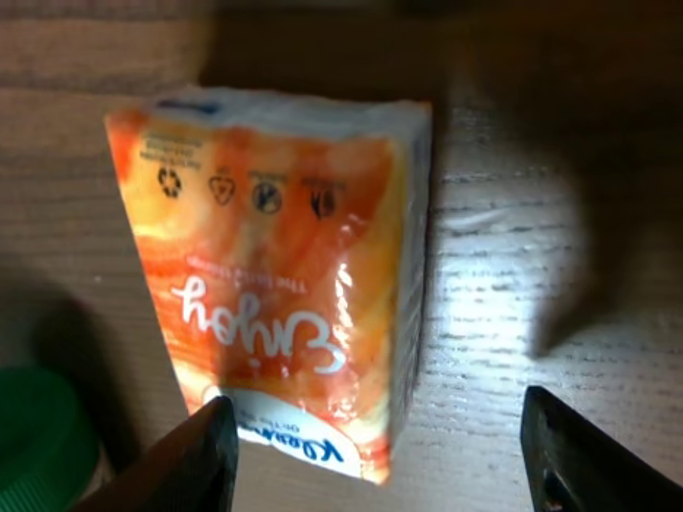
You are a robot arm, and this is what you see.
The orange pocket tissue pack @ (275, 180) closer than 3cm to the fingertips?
No
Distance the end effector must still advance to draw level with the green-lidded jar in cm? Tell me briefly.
Approximately 2.9cm.
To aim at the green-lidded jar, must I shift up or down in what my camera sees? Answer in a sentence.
Head down to aim at the green-lidded jar.
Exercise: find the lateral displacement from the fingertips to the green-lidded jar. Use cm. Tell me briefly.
Probably 10.7cm left.
